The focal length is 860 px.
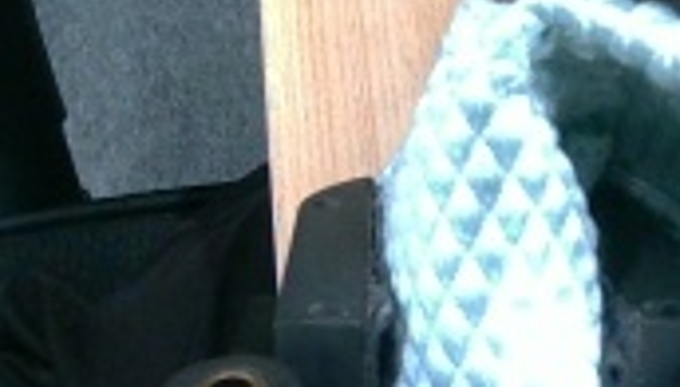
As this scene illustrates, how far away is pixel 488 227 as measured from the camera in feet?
0.24

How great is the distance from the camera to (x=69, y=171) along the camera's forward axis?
1.411 feet

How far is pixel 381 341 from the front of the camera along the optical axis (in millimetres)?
79

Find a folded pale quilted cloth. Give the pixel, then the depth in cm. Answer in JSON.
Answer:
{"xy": [500, 321], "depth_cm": 7.3}

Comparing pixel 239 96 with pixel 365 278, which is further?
pixel 239 96

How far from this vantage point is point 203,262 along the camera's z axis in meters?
0.29

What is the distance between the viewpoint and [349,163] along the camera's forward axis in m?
0.17

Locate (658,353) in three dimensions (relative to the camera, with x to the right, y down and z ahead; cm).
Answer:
(2.7, 1.4, 7.2)

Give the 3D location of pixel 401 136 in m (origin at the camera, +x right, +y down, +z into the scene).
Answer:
(0.013, -0.012, 0.175)

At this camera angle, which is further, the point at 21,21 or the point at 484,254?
the point at 21,21

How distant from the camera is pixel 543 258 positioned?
0.241ft

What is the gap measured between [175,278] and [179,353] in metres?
0.04

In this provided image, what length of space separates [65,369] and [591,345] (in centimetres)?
22.0

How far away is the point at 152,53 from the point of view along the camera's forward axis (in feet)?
3.27

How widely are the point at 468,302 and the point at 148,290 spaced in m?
0.22

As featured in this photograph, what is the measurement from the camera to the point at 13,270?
36.5cm

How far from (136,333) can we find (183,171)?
0.67 m
